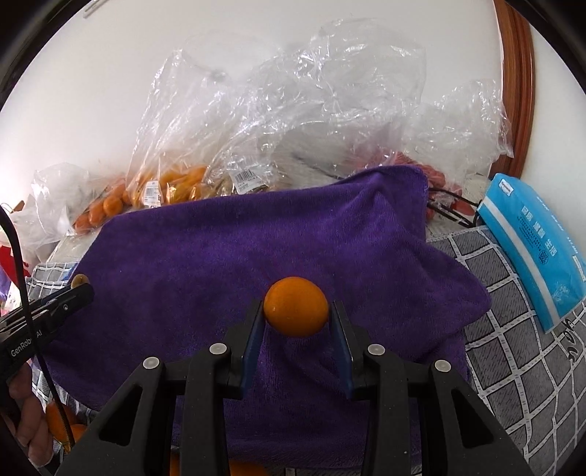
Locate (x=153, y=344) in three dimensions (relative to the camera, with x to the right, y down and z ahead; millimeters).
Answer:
(-110, 72, 136)

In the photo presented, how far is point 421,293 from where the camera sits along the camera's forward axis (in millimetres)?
117

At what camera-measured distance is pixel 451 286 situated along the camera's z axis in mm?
113

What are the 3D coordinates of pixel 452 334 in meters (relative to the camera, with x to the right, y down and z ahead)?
(0.083, 0.045, 0.093)

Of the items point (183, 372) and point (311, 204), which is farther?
point (311, 204)

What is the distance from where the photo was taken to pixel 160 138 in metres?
0.26

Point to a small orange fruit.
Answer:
[296,306]

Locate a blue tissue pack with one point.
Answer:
(531,242)

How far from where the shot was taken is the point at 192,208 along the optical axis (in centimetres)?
21.5

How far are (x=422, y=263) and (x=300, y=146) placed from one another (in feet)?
0.53

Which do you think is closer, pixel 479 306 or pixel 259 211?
pixel 479 306

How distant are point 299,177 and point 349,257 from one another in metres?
0.11

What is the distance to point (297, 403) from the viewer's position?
0.10 metres

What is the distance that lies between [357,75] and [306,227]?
15.1 centimetres

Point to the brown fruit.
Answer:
(80, 281)

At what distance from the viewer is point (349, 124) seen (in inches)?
7.32

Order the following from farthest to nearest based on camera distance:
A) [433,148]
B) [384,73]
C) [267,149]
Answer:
1. [433,148]
2. [267,149]
3. [384,73]

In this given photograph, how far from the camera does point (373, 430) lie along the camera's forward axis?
4.3 centimetres

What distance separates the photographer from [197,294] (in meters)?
0.17

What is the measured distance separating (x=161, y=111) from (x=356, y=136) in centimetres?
26.4
